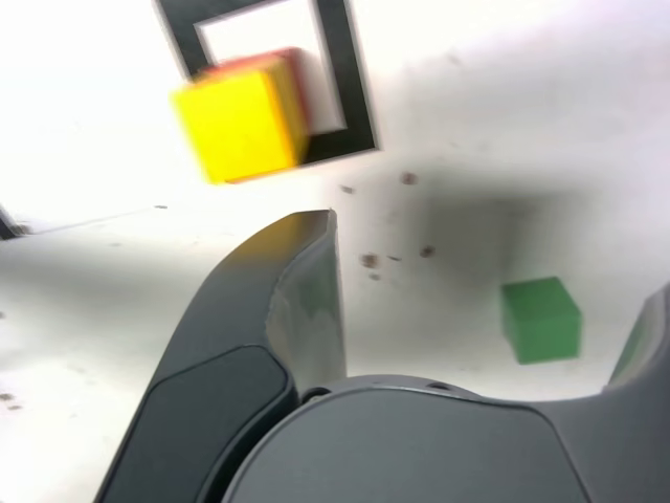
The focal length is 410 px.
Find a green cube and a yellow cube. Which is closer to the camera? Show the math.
Green cube: at (540, 313), depth: about 26.3 cm
Yellow cube: at (245, 126), depth: about 15.8 cm
Depths: 15.8 < 26.3
Answer: yellow cube
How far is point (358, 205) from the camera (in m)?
0.265
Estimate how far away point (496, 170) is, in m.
0.246
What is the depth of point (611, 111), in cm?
22.3
